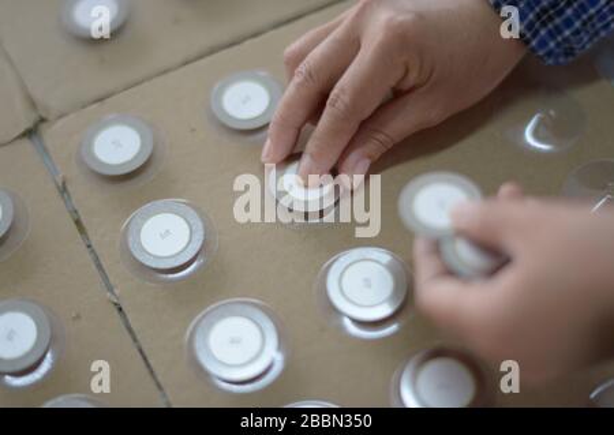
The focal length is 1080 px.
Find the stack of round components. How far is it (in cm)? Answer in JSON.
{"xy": [438, 225], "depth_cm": 51.7}
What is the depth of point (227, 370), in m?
0.519
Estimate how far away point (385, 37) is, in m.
0.529
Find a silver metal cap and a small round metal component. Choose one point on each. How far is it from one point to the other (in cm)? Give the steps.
Silver metal cap: pixel (235, 341), depth ≈ 52.6 cm
Small round metal component: pixel (441, 381), depth ≈ 51.0 cm
Gap in the image plane ≈ 10.0 cm
Depth gap = 52.6 − 51.0 = 1.6 cm
Distance = √(gap in the image plane² + depth gap²) = √(10.0² + 1.6²) = 10.1 cm
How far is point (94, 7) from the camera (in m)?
0.638
